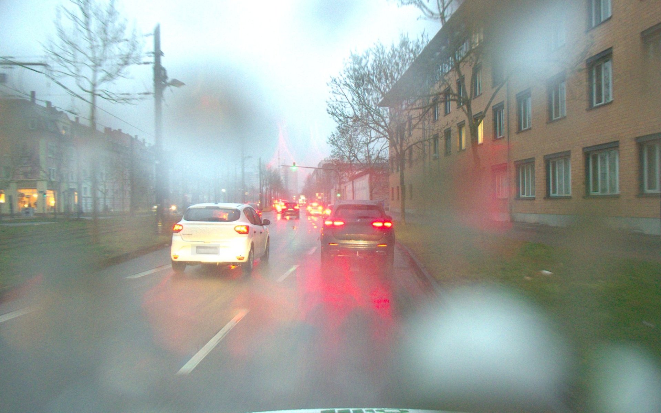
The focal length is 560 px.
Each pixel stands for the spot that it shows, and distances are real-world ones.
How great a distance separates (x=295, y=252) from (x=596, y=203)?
50.7 ft

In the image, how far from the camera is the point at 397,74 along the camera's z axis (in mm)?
17018

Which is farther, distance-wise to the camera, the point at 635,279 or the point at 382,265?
the point at 382,265

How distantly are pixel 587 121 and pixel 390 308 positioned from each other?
15.3 m

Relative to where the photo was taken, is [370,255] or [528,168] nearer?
[370,255]

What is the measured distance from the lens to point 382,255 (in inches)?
515

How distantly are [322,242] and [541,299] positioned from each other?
632cm

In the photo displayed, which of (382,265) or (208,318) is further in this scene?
(382,265)

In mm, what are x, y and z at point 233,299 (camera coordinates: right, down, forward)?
(-2052, 1837, 11121)

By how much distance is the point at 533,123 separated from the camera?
2877cm

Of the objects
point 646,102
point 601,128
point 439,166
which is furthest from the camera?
point 439,166

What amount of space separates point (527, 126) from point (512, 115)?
1.66m

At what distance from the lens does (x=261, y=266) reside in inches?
443

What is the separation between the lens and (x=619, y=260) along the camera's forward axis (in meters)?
11.3

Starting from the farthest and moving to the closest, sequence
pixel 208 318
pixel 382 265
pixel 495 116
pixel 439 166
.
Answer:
1. pixel 439 166
2. pixel 495 116
3. pixel 382 265
4. pixel 208 318

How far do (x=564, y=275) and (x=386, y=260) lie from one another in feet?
13.6

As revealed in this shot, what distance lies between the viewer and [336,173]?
13108mm

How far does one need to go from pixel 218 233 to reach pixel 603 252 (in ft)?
28.9

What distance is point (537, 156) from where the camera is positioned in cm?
2851

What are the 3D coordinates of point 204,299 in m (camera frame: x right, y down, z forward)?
(-2.59, 1.83, 11.00)

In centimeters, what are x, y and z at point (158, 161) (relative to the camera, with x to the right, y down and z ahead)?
(-728, -161, 2280)

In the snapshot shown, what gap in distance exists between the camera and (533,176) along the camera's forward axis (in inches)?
1187

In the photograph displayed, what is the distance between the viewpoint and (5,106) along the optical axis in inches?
758
